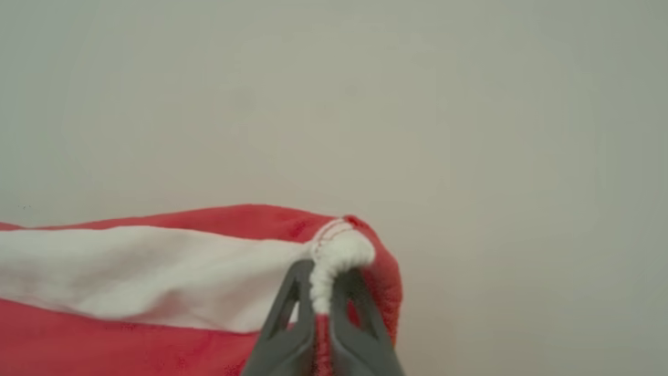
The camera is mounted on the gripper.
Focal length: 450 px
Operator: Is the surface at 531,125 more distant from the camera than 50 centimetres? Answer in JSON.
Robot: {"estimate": false}
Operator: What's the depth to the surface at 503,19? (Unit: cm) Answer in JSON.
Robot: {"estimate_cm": 21.7}
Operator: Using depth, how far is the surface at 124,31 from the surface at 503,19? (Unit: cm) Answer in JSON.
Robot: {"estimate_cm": 25.7}
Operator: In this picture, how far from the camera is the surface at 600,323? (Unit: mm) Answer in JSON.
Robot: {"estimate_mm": 212}
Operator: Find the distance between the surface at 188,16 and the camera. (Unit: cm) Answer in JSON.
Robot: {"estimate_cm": 31.6}
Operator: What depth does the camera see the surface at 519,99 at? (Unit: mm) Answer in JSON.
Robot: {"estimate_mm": 215}
